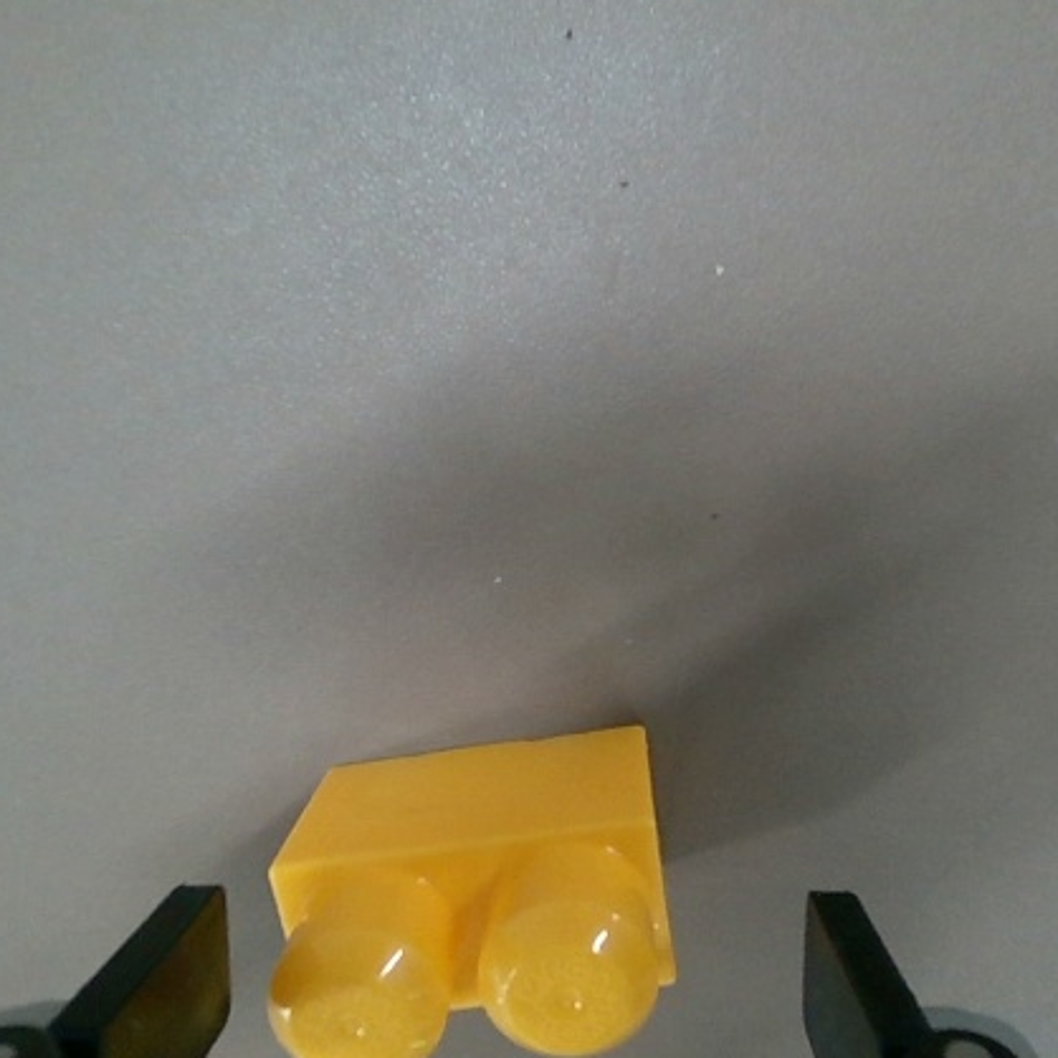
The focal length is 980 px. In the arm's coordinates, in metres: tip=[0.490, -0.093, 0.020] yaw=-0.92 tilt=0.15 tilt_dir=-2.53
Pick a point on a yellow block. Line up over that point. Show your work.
Yellow block: at (477, 874)
Going straight down, the gripper lands at: (520, 913)
Error right in the picture ≈ -0.006 m
Error up in the picture ≈ 0.012 m
Picture right, in the arm's axes = (cos(yaw), sin(yaw)) = (cos(-0.92), sin(-0.92)) = (0.606, -0.796)
Picture up, in the arm's axes = (-sin(yaw), cos(yaw)) = (0.796, 0.606)
Move = error right * picture right + error up * picture up = -0.006 * (0.606, -0.796) + 0.012 * (0.796, 0.606) = (0.006, 0.012) m
New position = tip + move = (0.490, -0.093) + (0.006, 0.012) = (0.496, -0.081) m
Distance to move = sqrt(0.006^2 + 0.012^2) = 0.013 m
Lined up before moving (within 0.02 m)? 0.013 < 0.02, so yes
